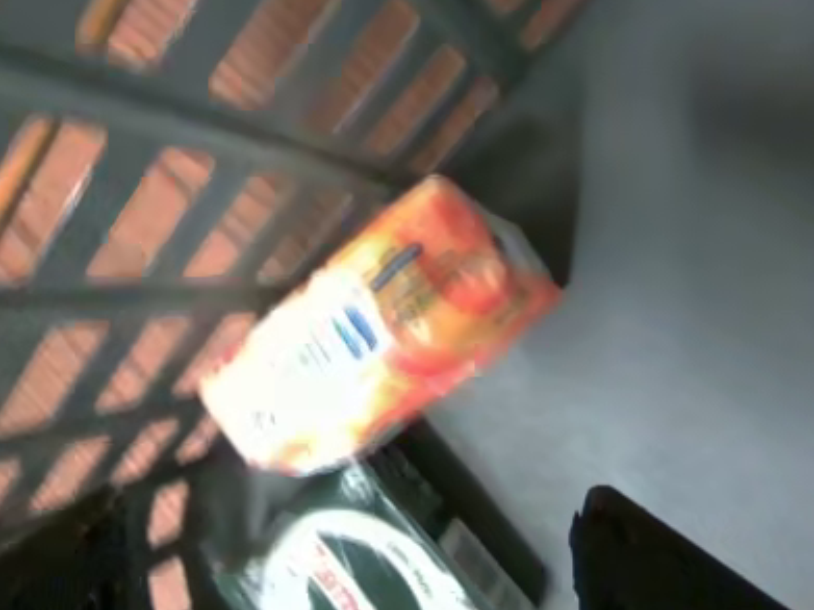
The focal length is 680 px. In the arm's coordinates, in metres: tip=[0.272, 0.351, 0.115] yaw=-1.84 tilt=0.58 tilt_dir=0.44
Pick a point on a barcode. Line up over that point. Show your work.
Barcode: at (481, 573)
Where the gripper would land: (479, 406)
Error right in the image ≈ 0.004 m
Error up in the image ≈ -0.038 m
Image right, in the arm's axes = (cos(yaw), sin(yaw)) = (cos(-1.84), sin(-1.84)) = (-0.266, -0.964)
Image up, in the arm's axes = (-sin(yaw), cos(yaw)) = (0.964, -0.266)
Move = error right × image right + error up × image up = 0.004 × (-0.266, -0.964) + (-0.038) × (0.964, -0.266) = (-0.038, 0.006) m
Goal = tip + move = (0.272, 0.351) + (-0.038, 0.006) = (0.234, 0.357) m
Length of the move = √((-0.038)² + 0.006²) = 0.038 m
Lined up before moving (within 0.02 m)? 0.038 ≥ 0.02, so no
